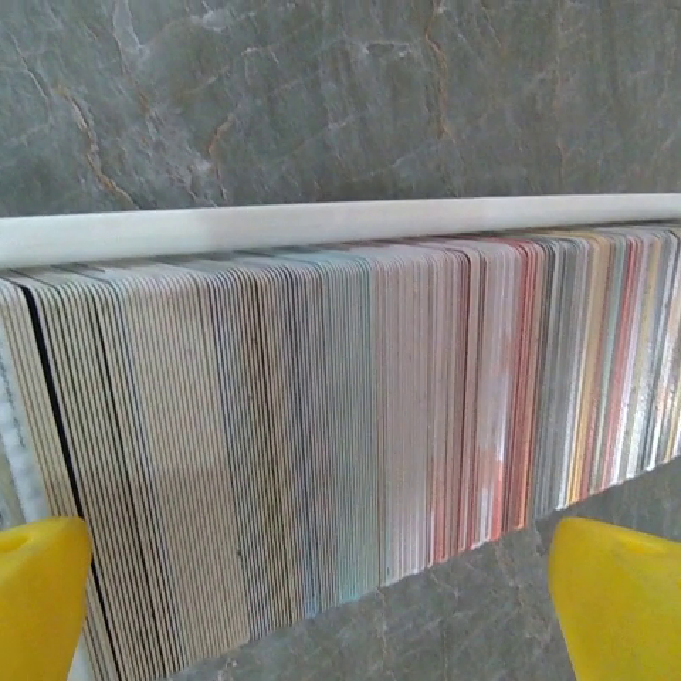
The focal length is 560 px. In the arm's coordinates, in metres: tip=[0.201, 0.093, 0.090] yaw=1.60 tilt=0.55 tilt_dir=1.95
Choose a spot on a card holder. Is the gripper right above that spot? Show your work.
Card holder: at (287, 223)
Spot straight below the gripper: (266, 482)
Offset right in the picture: about 0.012 m
Offset up in the picture: about 0.050 m
Picture right, in the arm's axes = (cos(yaw), sin(yaw)) = (cos(1.60), sin(1.60)) = (-0.029, 1.000)
Picture up, in the arm's axes = (-sin(yaw), cos(yaw)) = (-1.000, -0.029)
Move = offset right * picture right + offset up * picture up = 0.012 * (-0.029, 1.000) + 0.050 * (-1.000, -0.029) = (-0.050, 0.011) m
Target = tip + move = (0.201, 0.093) + (-0.050, 0.011) = (0.151, 0.104) m
Length of the move = sqrt((-0.050)^2 + 0.011^2) = 0.051 m
Lined up (within 0.02 m)? 0.051 >= 0.02, so no
